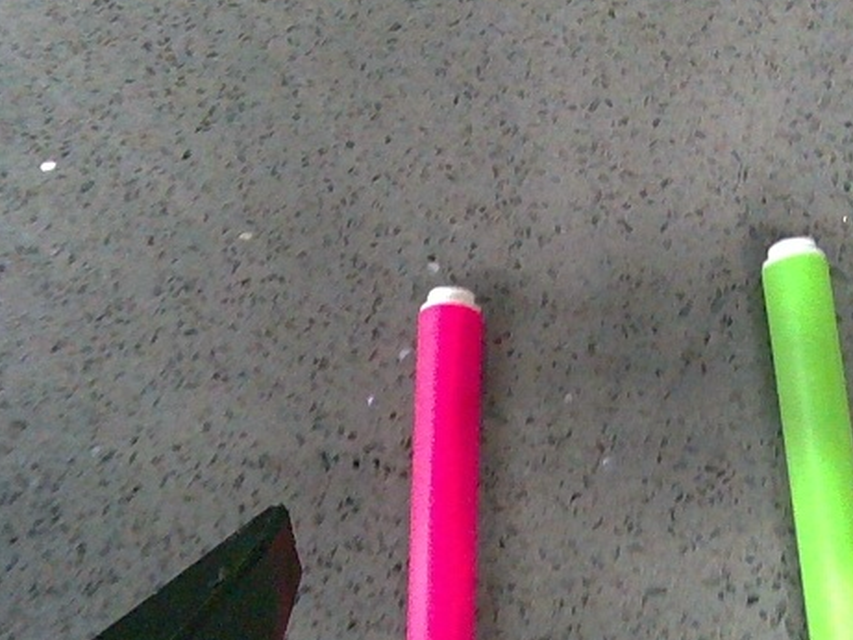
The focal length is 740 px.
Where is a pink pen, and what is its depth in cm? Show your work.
Location: (443, 522)
Endpoints: (410, 543), (477, 544)
Size in pixels = √((477 − 410)² + (544 − 543)²) = 67 px
Actual size ≈ 1.5 cm
Distance from the camera = focal length × actual size ÷ size in pixels = 740 × 1.5 ÷ 67 = 16.6 cm
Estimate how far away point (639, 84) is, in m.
0.201
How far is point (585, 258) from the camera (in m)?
0.191
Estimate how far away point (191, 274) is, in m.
0.201
